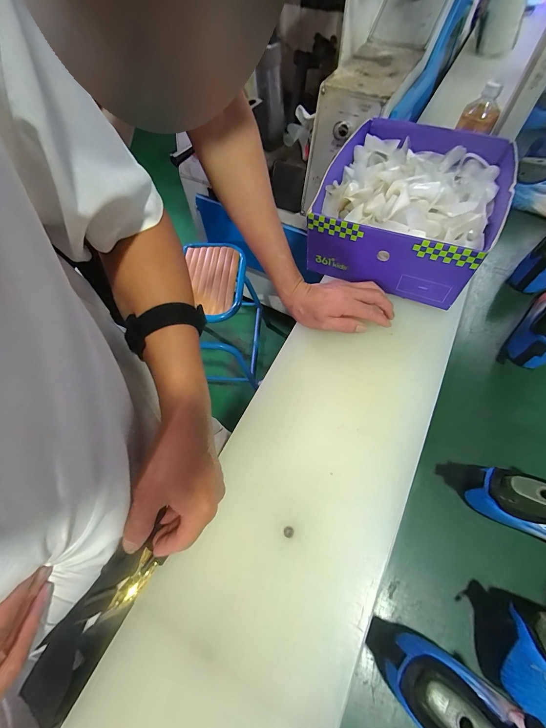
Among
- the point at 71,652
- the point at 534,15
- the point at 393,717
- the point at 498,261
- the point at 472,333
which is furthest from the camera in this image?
the point at 534,15

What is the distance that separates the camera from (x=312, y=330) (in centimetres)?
49.5

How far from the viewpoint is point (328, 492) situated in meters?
0.384

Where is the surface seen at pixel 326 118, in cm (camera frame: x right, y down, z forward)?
(13.1, -60.0, 74.5)

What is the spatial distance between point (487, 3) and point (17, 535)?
1.367 meters

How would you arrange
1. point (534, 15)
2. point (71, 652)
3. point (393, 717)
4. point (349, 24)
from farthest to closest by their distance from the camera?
point (534, 15)
point (349, 24)
point (393, 717)
point (71, 652)

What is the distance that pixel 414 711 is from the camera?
0.953ft

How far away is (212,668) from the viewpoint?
321 mm

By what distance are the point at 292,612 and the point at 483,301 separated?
1.928 feet

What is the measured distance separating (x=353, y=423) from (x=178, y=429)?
261 millimetres

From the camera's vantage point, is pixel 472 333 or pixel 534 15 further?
pixel 534 15

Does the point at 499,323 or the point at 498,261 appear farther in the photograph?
the point at 498,261

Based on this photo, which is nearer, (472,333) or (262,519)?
(262,519)

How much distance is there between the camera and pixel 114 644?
32.2 cm

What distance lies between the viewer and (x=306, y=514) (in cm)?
37.7

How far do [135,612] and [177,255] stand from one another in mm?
388

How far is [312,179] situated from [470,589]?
912 mm

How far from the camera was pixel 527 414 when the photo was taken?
464mm

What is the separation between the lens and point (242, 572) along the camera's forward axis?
352mm

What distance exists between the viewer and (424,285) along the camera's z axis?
47.5cm

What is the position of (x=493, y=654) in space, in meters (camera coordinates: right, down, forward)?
(0.247, 0.325, 0.341)

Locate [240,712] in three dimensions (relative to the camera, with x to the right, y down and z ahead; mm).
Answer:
(-32, 345, 302)

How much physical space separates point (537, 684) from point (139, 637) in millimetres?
398
